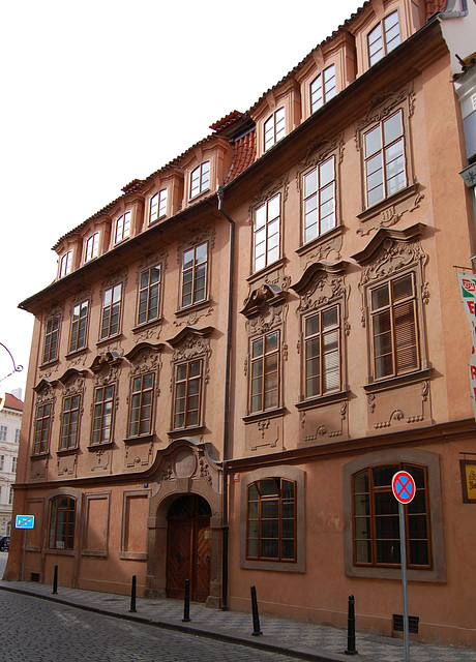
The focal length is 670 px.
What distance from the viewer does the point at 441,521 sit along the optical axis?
11602 mm

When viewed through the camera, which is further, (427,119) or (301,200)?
(301,200)

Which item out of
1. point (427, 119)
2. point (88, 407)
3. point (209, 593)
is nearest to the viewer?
point (427, 119)

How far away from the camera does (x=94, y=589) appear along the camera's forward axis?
20.8 metres

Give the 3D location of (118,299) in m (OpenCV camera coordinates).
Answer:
(-4.24, -1.12, 23.61)

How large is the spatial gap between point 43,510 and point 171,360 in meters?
8.65

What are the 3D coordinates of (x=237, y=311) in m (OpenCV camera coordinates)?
(-0.01, -0.53, 18.34)

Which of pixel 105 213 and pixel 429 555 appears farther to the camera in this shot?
pixel 105 213

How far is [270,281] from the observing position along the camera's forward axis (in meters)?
17.4

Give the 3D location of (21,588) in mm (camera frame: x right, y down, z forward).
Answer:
(-7082, 8401, 21750)

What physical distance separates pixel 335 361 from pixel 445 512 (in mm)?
4265

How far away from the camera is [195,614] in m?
15.1

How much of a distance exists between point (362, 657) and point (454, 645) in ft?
5.71

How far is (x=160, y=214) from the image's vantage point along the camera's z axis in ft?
74.4

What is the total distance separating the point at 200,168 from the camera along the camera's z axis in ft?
70.1

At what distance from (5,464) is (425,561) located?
66.8m

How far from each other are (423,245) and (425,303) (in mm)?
1228

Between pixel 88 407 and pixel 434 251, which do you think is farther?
pixel 88 407

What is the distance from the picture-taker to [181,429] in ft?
62.2

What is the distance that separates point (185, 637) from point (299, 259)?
8.98 meters

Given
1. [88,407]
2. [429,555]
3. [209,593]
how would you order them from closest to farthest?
[429,555]
[209,593]
[88,407]

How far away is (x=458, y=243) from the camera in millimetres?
12453

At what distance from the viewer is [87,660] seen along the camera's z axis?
10031mm
